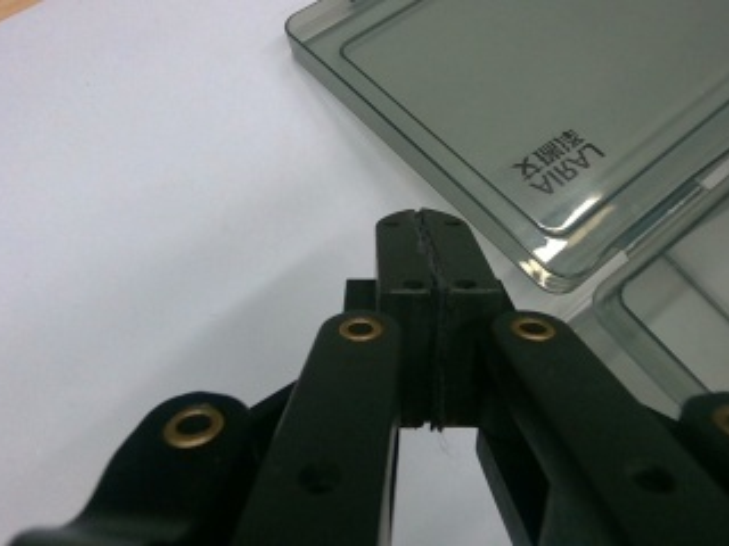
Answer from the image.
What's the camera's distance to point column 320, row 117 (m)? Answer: 0.177 metres
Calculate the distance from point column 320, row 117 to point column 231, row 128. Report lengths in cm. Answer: 3.2 centimetres
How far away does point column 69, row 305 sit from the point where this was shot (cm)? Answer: 15.5 centimetres
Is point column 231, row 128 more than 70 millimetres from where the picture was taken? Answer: yes
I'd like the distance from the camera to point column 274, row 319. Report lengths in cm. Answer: 15.2 centimetres
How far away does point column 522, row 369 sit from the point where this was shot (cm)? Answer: 6.7 centimetres
